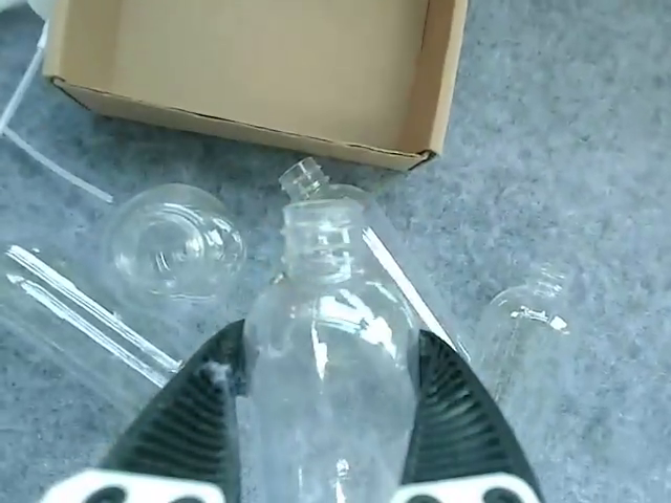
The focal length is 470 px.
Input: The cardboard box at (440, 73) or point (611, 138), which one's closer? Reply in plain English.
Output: The cardboard box at (440, 73) is closer to the camera.
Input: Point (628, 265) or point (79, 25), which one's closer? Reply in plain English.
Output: Point (79, 25) is closer to the camera.
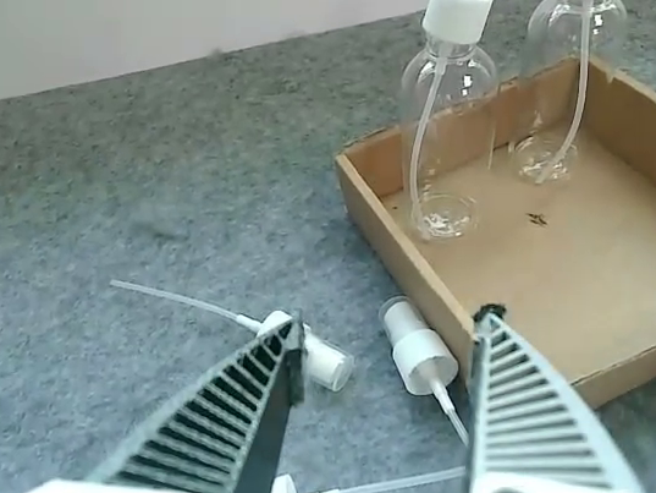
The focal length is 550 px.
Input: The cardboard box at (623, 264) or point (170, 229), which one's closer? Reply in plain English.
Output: The cardboard box at (623, 264) is closer to the camera.
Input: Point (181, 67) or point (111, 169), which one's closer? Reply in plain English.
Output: Point (111, 169) is closer to the camera.
